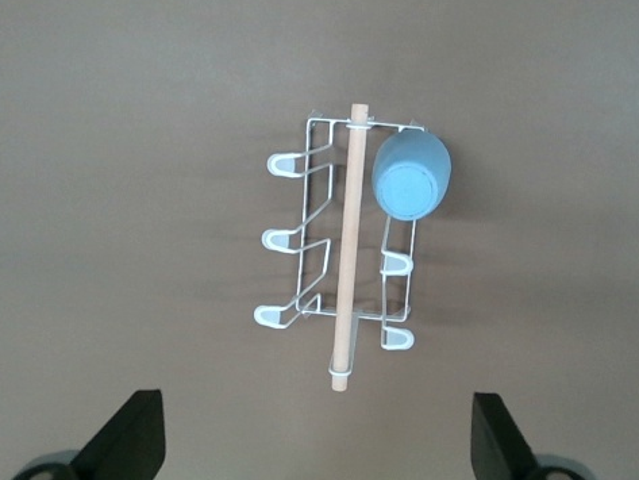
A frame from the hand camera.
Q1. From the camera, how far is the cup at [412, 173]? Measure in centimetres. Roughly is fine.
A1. 43 centimetres.

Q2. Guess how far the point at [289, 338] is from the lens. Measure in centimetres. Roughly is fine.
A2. 65 centimetres.

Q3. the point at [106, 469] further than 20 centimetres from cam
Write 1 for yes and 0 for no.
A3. 0

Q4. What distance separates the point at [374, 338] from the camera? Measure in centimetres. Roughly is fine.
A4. 64 centimetres.

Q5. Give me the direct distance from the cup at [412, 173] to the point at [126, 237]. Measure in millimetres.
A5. 386 millimetres.

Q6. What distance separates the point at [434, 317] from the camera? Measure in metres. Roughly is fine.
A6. 0.62 metres.

